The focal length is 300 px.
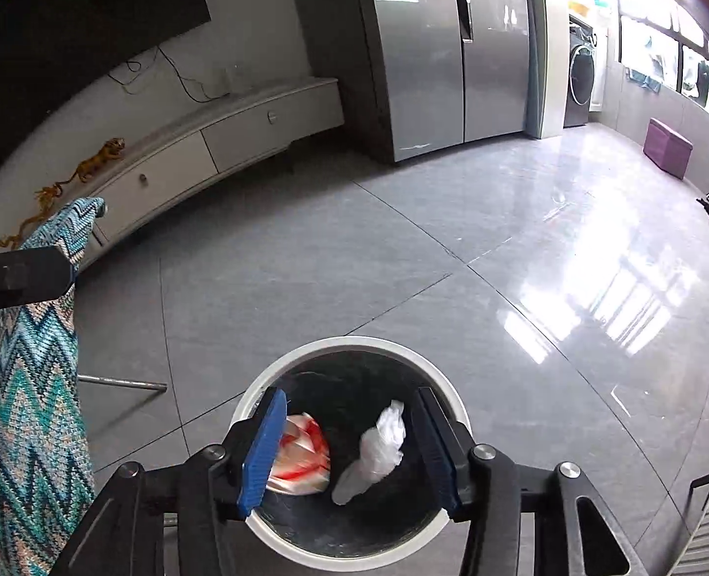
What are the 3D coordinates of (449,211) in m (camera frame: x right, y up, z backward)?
(0.303, 0.248, -0.917)

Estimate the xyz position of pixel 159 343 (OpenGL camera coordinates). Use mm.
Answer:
(-548, -144, -719)

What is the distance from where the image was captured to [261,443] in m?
0.08

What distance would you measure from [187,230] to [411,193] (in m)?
0.87

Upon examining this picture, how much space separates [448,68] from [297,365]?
3.914 feet

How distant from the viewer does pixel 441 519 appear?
196 mm

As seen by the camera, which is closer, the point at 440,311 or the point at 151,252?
the point at 440,311

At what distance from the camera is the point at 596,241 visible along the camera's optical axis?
767mm

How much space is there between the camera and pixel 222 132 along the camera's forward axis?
989 millimetres

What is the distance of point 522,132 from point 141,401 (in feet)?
6.80

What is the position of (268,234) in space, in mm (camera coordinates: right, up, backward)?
(-276, 175, -952)

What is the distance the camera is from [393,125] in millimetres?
995

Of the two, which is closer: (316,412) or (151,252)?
(316,412)

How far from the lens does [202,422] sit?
21.86 inches

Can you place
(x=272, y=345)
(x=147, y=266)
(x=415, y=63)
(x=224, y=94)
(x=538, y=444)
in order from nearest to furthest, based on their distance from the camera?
(x=538, y=444) → (x=272, y=345) → (x=415, y=63) → (x=147, y=266) → (x=224, y=94)

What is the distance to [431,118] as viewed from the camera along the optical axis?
104.2 centimetres

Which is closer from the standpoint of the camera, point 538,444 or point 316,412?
point 316,412

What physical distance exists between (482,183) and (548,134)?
35.51 inches

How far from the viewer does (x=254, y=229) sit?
986 mm

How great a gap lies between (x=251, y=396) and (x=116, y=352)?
0.76m

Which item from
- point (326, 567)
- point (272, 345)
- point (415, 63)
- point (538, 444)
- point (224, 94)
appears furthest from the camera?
point (224, 94)

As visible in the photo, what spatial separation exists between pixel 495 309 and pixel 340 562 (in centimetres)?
61.0

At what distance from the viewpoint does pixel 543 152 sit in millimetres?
1214
